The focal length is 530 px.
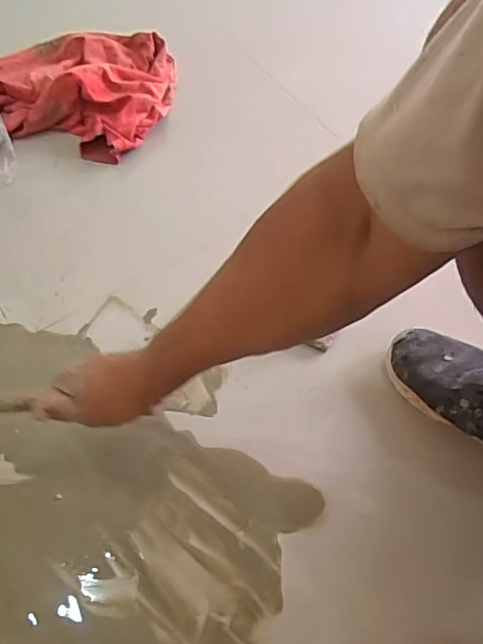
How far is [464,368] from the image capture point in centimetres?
63.6

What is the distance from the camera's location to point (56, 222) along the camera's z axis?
83.6 centimetres

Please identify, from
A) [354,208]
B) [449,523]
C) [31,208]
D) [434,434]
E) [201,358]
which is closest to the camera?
[354,208]

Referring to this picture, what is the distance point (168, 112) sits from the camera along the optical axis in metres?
0.92

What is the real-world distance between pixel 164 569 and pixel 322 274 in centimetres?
37.6

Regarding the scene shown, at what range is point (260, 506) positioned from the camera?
1.920 feet

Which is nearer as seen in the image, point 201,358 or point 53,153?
point 201,358

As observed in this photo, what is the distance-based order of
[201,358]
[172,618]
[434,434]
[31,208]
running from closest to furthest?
[201,358] → [172,618] → [434,434] → [31,208]

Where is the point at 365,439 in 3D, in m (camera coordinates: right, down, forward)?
(0.151, 0.146, 0.632)

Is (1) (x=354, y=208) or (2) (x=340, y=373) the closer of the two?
(1) (x=354, y=208)

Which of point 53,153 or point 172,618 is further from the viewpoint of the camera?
point 53,153

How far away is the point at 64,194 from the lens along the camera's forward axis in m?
0.87

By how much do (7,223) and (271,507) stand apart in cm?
57.9

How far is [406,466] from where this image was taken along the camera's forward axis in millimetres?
611

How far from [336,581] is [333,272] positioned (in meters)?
0.36

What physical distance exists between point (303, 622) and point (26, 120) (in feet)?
2.73

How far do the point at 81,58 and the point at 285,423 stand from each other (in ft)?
2.35

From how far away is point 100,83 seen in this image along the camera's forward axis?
0.88m

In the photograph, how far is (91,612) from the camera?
1.696 ft

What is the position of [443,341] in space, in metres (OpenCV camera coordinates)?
(0.252, 0.028, 0.663)

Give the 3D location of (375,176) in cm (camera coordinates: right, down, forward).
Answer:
(7.1, -7.4, 29.2)

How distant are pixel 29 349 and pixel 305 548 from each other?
42.5 centimetres

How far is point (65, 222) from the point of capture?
840mm
